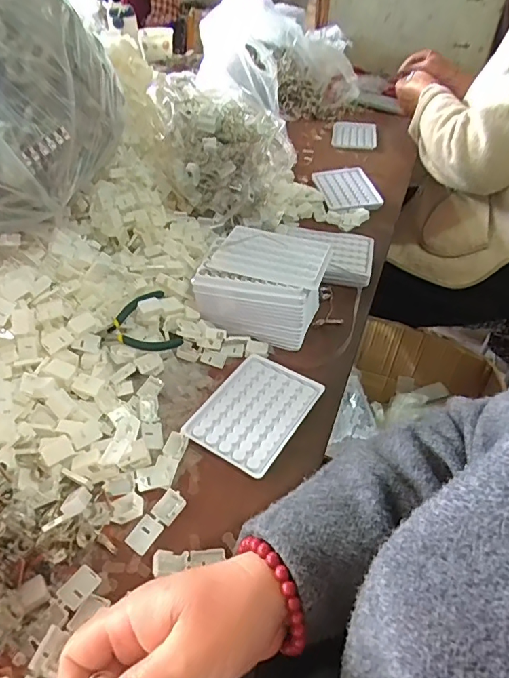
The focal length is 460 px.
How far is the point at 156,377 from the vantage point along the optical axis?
503 mm

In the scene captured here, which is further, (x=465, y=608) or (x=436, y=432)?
(x=436, y=432)

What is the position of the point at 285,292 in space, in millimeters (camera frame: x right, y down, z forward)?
(34, -50, 504)

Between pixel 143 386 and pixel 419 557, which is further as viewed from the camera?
pixel 143 386

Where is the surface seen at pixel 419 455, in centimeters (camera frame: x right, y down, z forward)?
(11.2, 7.9, 31.5)

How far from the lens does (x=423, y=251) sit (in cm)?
98.5

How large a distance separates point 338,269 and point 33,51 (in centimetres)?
41.9

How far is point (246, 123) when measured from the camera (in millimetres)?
733

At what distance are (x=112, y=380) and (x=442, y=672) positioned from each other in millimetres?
380

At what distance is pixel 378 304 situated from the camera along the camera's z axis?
1.111 m

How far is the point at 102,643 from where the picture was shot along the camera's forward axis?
0.236 m

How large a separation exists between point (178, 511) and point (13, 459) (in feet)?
0.499

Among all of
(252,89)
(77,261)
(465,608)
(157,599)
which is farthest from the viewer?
(252,89)

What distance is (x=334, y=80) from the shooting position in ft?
4.358

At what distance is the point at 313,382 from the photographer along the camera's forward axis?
50.2 cm

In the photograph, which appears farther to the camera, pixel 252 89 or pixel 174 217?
pixel 252 89

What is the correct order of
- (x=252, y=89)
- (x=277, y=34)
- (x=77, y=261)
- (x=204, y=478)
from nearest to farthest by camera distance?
1. (x=204, y=478)
2. (x=77, y=261)
3. (x=252, y=89)
4. (x=277, y=34)

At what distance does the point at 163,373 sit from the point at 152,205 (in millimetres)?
278

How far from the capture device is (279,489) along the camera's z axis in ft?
1.390

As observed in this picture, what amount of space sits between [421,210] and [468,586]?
3.115ft

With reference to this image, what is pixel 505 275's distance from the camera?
0.938m

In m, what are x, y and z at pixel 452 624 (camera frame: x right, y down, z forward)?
(0.085, 0.123, 0.200)

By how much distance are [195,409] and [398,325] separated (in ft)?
1.865
